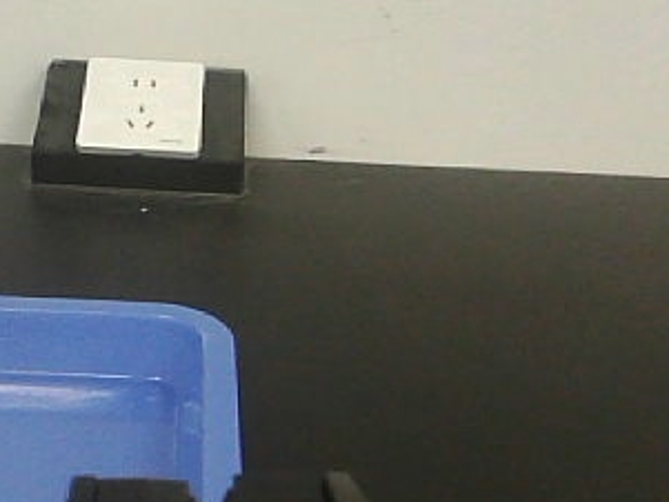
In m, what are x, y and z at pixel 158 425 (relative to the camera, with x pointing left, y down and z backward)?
(0.078, 0.078, -0.486)

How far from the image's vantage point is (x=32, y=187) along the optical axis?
74.4 centimetres

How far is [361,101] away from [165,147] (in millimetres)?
166

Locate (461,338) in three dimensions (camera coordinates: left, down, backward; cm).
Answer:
(-6.6, 4.7, -59.3)

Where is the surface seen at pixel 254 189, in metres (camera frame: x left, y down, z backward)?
(0.057, -0.043, -0.778)

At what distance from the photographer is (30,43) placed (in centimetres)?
80.3

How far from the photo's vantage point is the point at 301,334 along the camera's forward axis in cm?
57.8

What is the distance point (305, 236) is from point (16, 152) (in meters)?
0.254

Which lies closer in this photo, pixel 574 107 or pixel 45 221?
pixel 45 221

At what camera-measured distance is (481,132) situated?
2.808 ft

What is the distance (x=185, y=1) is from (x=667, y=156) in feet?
1.250

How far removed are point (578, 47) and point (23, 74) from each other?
410 millimetres

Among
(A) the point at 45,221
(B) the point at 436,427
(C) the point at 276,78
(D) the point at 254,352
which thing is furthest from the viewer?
(C) the point at 276,78

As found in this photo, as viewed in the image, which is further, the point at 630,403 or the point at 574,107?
the point at 574,107

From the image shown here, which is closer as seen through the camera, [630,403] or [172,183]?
[630,403]

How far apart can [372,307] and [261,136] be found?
26.9 centimetres

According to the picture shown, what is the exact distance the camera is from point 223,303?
605 millimetres

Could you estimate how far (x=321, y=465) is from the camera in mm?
469

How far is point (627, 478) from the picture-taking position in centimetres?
48.7

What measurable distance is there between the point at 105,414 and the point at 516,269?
0.295m

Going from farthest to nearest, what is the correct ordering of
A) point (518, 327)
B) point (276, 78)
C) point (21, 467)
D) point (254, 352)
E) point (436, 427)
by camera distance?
1. point (276, 78)
2. point (518, 327)
3. point (254, 352)
4. point (436, 427)
5. point (21, 467)

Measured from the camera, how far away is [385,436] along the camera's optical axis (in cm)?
49.7

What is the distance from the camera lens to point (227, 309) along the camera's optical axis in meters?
0.597
